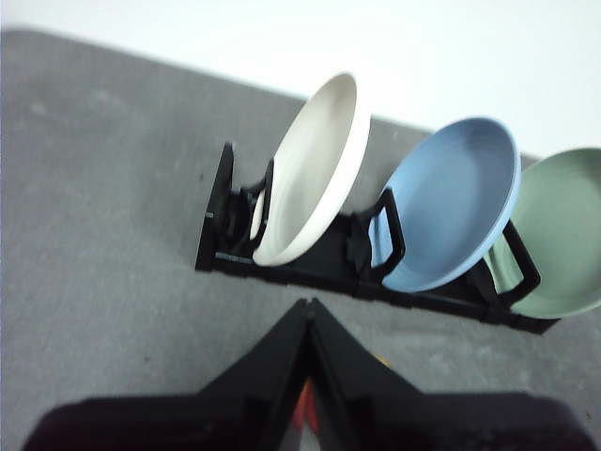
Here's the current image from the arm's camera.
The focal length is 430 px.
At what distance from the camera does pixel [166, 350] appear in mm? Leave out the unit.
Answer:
357
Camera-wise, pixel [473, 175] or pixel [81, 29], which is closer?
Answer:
pixel [473, 175]
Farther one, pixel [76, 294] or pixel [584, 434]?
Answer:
pixel [76, 294]
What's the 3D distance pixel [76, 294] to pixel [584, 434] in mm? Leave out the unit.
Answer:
393
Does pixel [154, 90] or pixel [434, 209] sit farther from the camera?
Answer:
pixel [154, 90]
